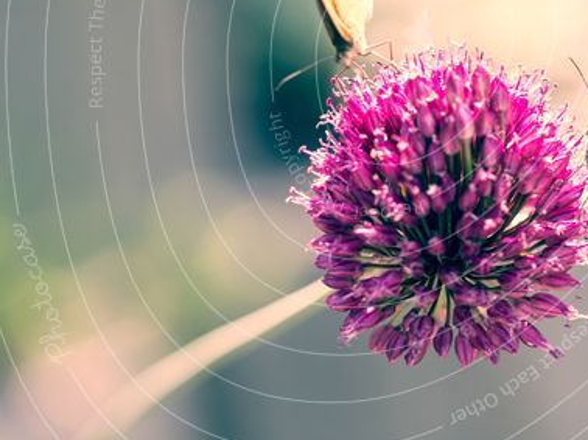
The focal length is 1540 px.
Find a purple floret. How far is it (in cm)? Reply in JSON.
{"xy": [448, 209], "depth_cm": 15.7}
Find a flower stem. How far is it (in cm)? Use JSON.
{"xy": [196, 361], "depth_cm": 21.8}
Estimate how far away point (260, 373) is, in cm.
23.2
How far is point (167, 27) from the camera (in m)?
0.225
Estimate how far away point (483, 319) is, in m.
0.160
